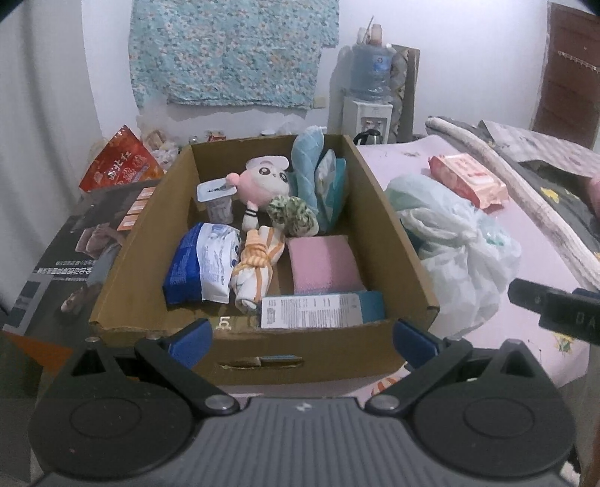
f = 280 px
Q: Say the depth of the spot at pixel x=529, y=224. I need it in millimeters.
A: 456 millimeters.
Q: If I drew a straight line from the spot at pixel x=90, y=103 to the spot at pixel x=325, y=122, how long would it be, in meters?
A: 1.523 meters.
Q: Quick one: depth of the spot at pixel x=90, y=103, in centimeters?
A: 89.0 centimeters.
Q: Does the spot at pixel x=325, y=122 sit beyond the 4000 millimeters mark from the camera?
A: No.
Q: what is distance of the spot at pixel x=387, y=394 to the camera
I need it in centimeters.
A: 6.2 centimeters.
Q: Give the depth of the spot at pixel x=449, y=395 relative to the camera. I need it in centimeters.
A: 5.6 centimeters.
